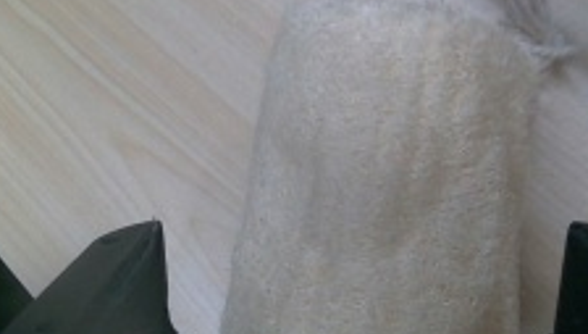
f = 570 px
Operator: What's the z-distance of the cream loofah roll at (x=384, y=209) from the camera? No need to be exact. Reply in plain English.
Robot: About 108 mm.
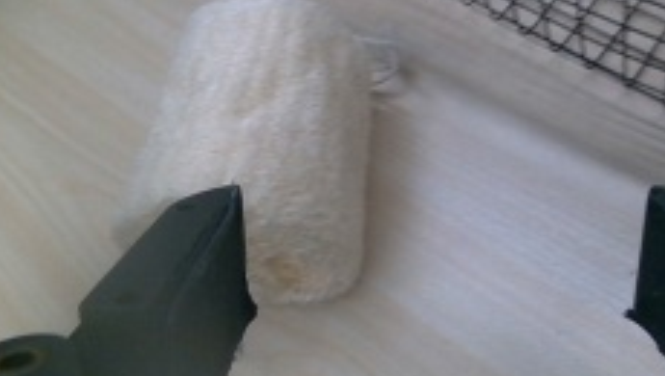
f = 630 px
Operator: What's the z-distance of the towel at (x=270, y=148) from the camera? No need to be exact. Reply in plain English.
Robot: About 162 mm.
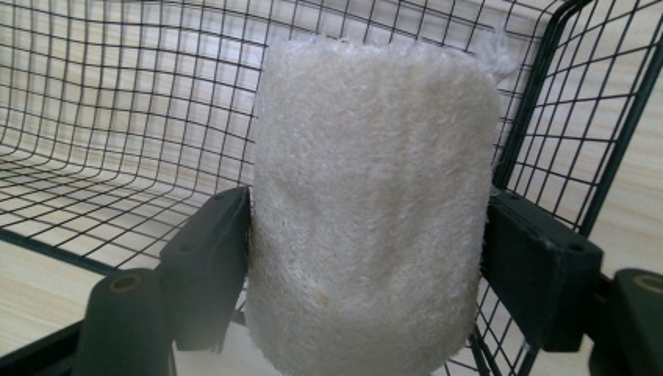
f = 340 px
Operator: What's the z-distance of the spot at (x=357, y=345) from the camera? No need to be exact. Reply in plain English.
Robot: About 76 mm.
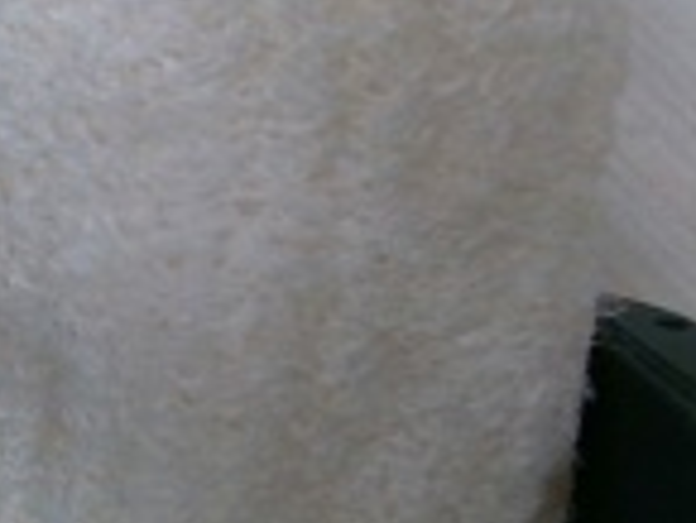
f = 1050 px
Operator: What's the z-distance of the spot at (x=453, y=280) from the camera? No need to be exact. Reply in plain English.
Robot: About 76 mm.
